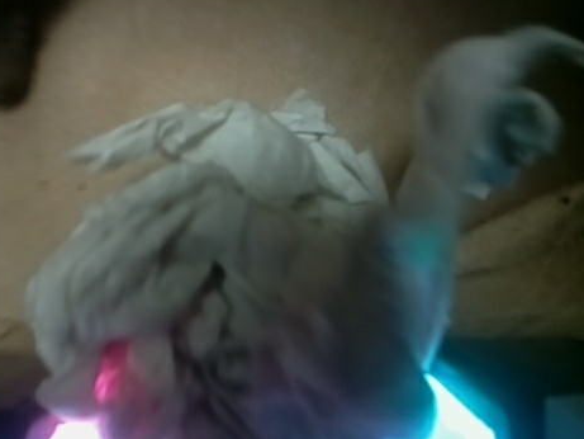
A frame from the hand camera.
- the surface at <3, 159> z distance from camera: 59mm.
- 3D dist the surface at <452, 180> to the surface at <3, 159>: 68mm.
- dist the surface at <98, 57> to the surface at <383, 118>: 43mm.
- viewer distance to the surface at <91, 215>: 61mm.
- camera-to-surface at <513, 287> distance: 67mm.
